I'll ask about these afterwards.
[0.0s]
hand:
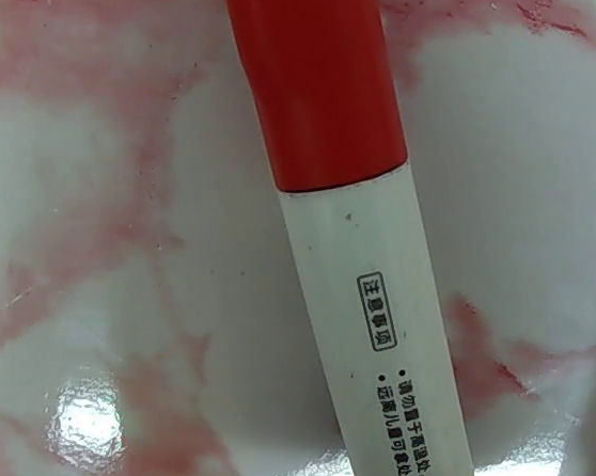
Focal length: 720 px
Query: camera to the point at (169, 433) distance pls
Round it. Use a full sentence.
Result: The point at (169, 433) lies at roughly 10 centimeters from the camera.
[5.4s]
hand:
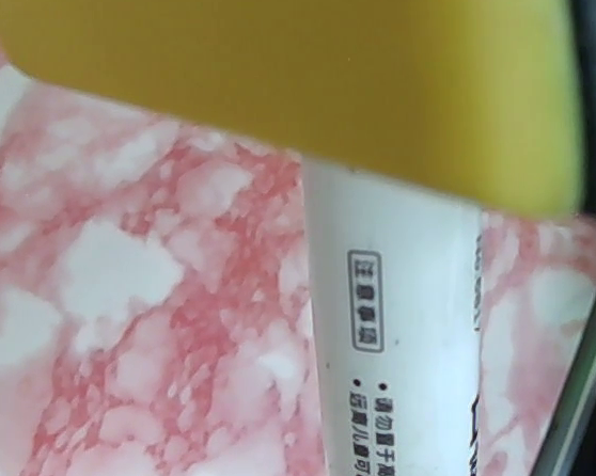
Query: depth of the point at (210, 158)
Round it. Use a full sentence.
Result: The distance from the camera to the point at (210, 158) comes out to 30 centimeters.
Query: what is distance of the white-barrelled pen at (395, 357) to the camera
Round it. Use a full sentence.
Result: The white-barrelled pen at (395, 357) appears at a camera distance of 6 centimeters.
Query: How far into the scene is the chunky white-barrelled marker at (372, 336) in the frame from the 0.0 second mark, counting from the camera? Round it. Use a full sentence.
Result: The distance from the camera to the chunky white-barrelled marker at (372, 336) in the frame from the 0.0 second mark is 8 centimeters.
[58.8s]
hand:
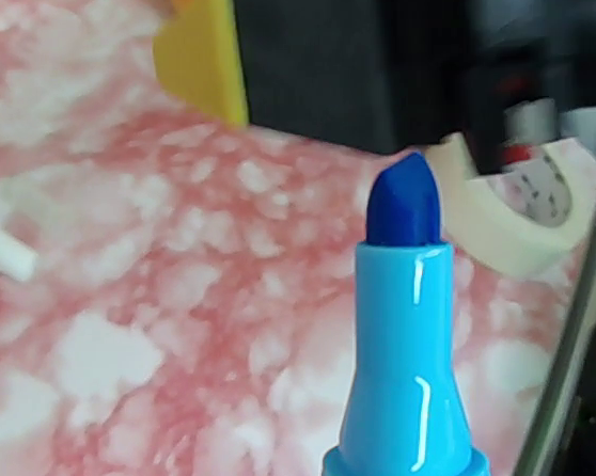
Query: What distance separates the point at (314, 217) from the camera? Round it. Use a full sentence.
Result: The point at (314, 217) has a depth from the camera of 40 centimeters.
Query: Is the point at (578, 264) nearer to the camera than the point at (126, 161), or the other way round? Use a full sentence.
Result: Measured from the camera, the closer of the point at (126, 161) and the point at (578, 264) is the point at (126, 161).
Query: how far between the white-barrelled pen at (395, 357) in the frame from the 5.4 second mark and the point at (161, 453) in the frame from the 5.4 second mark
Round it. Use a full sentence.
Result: Taking depth into account, the white-barrelled pen at (395, 357) in the frame from the 5.4 second mark and the point at (161, 453) in the frame from the 5.4 second mark are 20 centimeters apart.
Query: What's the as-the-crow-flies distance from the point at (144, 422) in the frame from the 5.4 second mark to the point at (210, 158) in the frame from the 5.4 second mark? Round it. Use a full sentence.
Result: The direct distance between the point at (144, 422) in the frame from the 5.4 second mark and the point at (210, 158) in the frame from the 5.4 second mark works out to 11 centimeters.
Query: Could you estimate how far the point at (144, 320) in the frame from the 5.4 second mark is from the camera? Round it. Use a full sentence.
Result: Looking through the camera, the point at (144, 320) in the frame from the 5.4 second mark is about 26 centimeters away.
